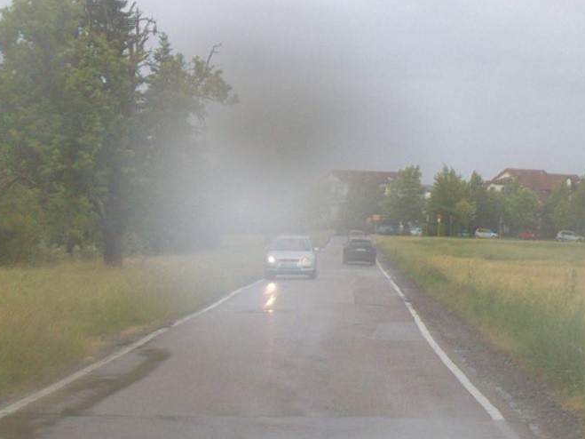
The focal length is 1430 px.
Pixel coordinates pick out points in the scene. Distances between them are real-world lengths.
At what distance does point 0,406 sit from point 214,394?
2.10m

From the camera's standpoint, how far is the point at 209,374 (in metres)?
16.5

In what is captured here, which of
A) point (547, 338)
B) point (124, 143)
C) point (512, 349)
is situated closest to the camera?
point (547, 338)

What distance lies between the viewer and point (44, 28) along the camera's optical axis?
45809 mm

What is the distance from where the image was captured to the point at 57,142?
43668 millimetres

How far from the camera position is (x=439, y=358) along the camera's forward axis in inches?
715

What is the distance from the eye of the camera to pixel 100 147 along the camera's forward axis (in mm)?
44008

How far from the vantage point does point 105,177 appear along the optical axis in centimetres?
4443

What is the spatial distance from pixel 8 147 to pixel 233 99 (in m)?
7.33

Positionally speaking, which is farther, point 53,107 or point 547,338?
point 53,107

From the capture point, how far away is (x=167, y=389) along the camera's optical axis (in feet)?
48.3

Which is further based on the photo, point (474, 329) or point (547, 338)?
point (474, 329)

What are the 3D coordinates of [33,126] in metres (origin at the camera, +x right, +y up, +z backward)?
(-7.80, 2.69, -44.40)

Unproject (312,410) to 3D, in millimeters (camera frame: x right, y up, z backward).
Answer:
(189, -1665, -13172)

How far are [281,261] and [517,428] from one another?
128 ft

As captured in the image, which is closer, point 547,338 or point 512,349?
point 547,338

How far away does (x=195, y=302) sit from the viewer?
104 ft

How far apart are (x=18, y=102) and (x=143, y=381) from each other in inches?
1218

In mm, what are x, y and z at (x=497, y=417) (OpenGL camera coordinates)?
(1824, -1680, -12659)

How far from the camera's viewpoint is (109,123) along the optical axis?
45.3 metres

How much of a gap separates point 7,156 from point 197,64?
21.7 ft

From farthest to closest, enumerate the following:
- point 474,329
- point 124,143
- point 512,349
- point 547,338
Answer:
point 124,143
point 474,329
point 512,349
point 547,338

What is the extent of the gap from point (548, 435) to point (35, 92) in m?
38.2
